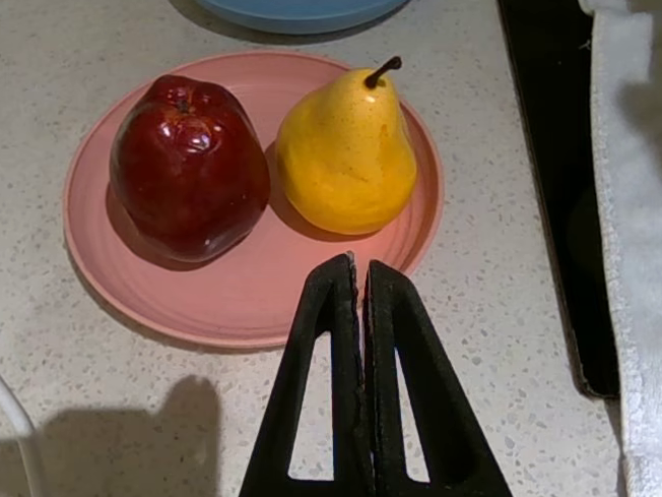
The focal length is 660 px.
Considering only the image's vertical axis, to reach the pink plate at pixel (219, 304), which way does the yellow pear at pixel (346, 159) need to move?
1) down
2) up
1
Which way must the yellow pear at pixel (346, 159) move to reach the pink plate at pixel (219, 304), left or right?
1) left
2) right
1
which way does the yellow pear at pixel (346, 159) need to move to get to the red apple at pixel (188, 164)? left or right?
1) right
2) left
2
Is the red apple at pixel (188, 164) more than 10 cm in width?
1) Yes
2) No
2
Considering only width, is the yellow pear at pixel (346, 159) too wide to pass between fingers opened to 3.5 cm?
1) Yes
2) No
1
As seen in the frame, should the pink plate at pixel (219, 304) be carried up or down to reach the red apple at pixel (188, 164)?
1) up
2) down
1
